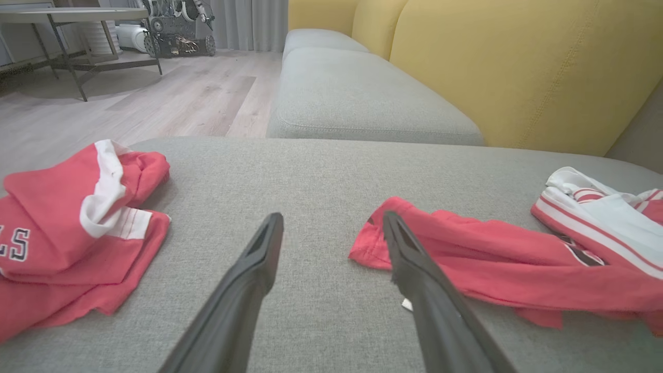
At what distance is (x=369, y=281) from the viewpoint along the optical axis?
0.679 ft

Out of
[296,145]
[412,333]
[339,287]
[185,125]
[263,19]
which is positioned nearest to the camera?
[412,333]

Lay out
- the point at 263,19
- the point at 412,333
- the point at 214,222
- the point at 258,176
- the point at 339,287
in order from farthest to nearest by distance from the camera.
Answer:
the point at 263,19 > the point at 258,176 > the point at 214,222 > the point at 339,287 > the point at 412,333

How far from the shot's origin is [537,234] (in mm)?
211

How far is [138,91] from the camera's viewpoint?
1629 mm

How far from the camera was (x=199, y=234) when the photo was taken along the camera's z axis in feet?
0.76

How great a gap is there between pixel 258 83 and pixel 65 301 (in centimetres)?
211.4

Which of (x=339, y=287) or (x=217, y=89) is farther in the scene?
(x=217, y=89)

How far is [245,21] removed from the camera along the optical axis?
3.04 m

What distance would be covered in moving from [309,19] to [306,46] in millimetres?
1230

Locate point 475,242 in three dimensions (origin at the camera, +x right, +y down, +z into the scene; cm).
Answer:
(11.5, 3.6, 20.1)

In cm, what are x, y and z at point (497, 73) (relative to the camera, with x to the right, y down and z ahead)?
(44.2, -33.2, 65.9)

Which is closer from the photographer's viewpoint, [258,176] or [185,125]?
[258,176]

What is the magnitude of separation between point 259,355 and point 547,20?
0.81 metres

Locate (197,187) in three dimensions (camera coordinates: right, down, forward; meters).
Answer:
(-0.154, -0.012, 0.289)

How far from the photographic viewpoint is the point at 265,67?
2503 mm

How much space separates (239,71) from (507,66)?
2235 millimetres

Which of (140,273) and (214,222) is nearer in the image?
(140,273)

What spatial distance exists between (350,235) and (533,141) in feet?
2.02

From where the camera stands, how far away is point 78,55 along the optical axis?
2259mm

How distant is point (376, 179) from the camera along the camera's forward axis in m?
0.32

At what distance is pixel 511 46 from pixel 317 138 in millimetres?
545

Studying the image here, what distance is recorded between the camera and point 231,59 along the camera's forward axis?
268.2 centimetres
